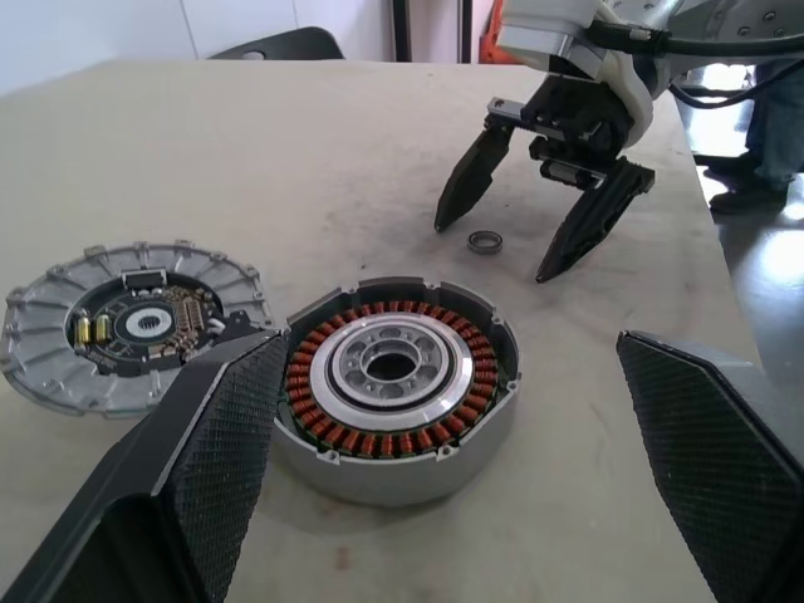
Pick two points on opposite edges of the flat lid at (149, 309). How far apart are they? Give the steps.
Physical size ≈ 8.2 cm
Edges: (15, 387), (234, 261)
Size in the image = √((234 - 15)² + (387 - 261)²) = 253 px
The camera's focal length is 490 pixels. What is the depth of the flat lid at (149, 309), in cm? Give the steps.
Depth = focal length · physical size / size in the image = 490 · 8.2 / 253 = 15.9 cm
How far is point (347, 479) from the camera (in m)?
0.15
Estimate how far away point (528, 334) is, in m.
0.22
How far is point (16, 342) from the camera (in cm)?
15.1
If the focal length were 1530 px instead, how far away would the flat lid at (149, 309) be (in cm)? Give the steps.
Depth = focal length · physical size / size in the image = 1530 · 8.2 / 253 = 49.6 cm
